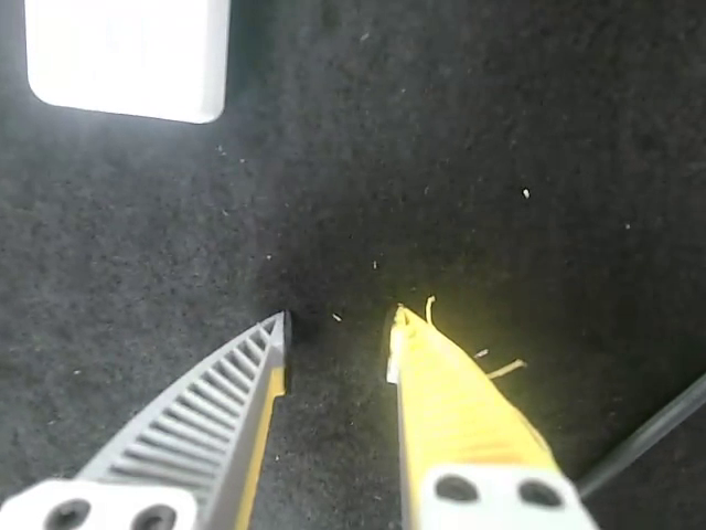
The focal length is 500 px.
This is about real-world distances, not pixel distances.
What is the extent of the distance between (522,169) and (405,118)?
32mm

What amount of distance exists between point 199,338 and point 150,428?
6.1 centimetres

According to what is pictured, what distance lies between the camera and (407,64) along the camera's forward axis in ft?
0.399

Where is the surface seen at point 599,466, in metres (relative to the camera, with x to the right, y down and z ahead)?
(0.078, 0.063, 0.151)

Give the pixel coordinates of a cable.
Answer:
[645, 436]

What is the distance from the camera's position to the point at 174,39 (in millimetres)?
115

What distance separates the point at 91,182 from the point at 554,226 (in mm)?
122

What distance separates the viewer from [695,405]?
0.465 feet

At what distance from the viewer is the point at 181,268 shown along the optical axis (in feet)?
0.458

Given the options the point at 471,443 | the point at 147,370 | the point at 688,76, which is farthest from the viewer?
the point at 147,370

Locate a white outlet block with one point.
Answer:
(127, 55)

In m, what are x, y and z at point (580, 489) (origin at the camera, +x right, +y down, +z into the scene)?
(0.072, 0.070, 0.151)

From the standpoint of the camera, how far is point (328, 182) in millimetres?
131

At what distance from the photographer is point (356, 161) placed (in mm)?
129

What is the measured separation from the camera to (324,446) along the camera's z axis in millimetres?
154

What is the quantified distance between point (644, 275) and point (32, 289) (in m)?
0.169

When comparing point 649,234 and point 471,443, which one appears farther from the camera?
point 649,234

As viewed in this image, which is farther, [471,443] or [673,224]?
[673,224]

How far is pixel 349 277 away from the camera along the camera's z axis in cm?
13.8
